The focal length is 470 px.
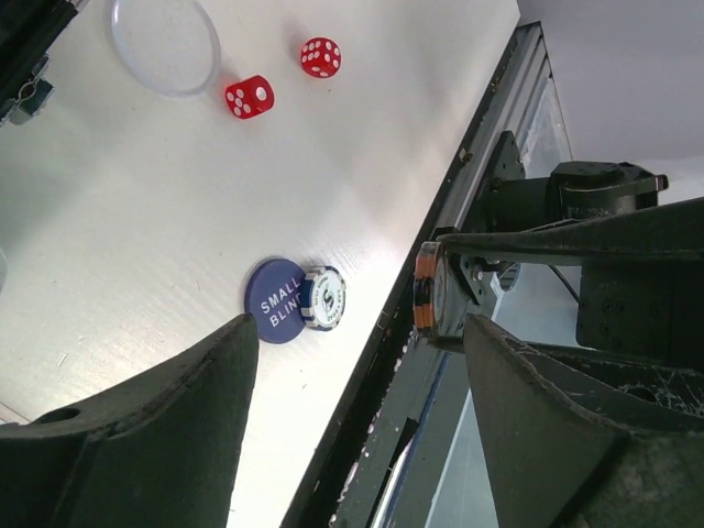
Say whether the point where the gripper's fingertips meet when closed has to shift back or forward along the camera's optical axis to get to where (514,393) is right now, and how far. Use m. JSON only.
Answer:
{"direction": "back", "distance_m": 0.052}

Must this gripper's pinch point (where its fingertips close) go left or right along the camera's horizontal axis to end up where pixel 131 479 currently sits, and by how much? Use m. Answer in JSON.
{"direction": "left", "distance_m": 0.035}

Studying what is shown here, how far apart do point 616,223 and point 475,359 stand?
8.5 cm

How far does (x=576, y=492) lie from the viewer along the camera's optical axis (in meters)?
0.069

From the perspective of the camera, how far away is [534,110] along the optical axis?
1.994 feet

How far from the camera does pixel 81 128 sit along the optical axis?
190mm

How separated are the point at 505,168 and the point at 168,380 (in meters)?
0.480

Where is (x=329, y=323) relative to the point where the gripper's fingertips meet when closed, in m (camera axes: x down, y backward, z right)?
(0.019, -0.144, -0.017)

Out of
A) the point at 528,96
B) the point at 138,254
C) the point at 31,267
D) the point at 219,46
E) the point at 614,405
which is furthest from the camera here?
the point at 528,96

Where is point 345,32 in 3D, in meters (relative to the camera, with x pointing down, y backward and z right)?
(-0.155, -0.317, -0.004)

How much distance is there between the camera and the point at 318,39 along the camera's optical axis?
0.910ft

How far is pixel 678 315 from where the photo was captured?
0.176 meters

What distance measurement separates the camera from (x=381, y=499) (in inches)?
13.62

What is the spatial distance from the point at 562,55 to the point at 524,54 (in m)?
0.104

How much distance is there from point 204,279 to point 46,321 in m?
0.070

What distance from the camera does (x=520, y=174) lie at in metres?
0.544

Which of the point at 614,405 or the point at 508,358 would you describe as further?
the point at 508,358

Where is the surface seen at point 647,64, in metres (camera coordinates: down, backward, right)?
(-0.264, -0.610, 0.391)

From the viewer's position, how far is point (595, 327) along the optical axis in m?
0.213

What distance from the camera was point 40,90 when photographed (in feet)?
0.491

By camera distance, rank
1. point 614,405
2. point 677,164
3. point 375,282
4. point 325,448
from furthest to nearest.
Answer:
point 677,164 → point 375,282 → point 325,448 → point 614,405

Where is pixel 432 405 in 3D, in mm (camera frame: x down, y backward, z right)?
(121, -401, 69)

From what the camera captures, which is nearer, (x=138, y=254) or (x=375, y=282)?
(x=138, y=254)

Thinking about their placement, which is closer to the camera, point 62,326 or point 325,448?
point 62,326

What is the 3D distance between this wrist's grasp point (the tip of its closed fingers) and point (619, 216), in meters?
0.105

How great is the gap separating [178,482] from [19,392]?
12.6 cm

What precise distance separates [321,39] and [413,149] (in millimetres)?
134
